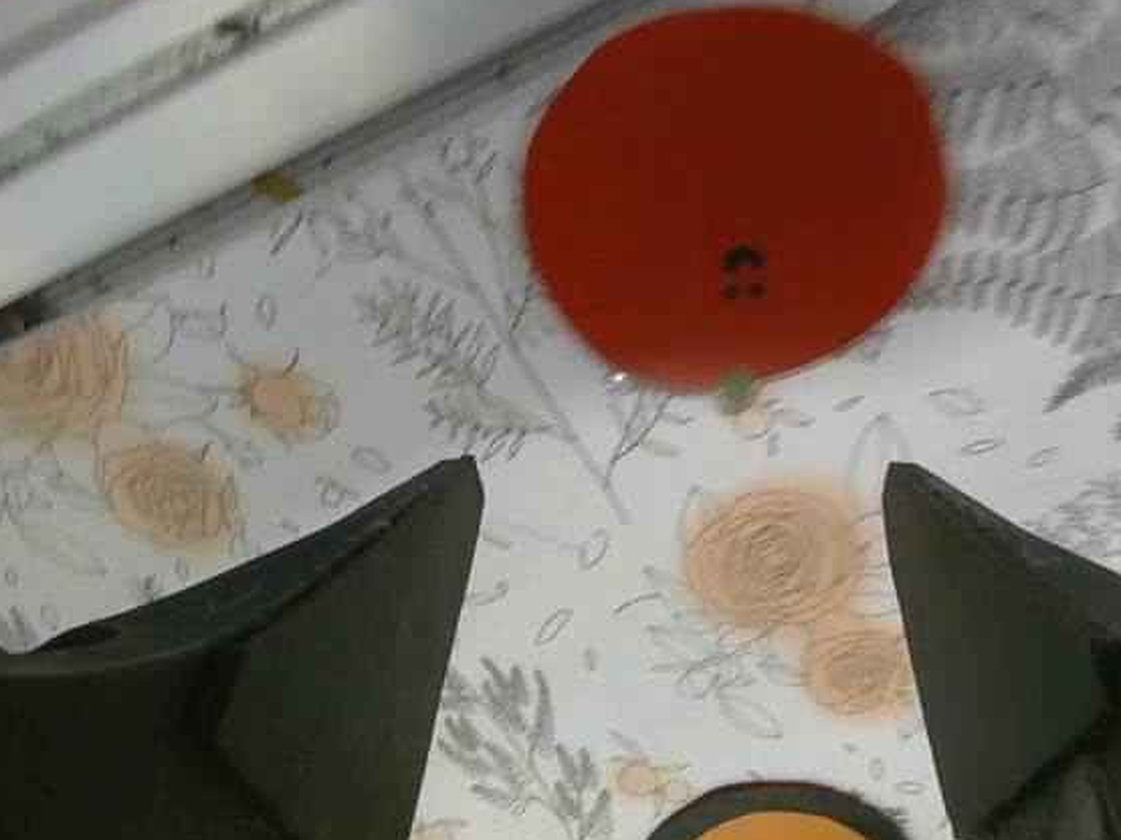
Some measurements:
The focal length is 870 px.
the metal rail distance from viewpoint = 183 millimetres.
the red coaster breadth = 85 millimetres.
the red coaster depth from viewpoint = 173 millimetres.
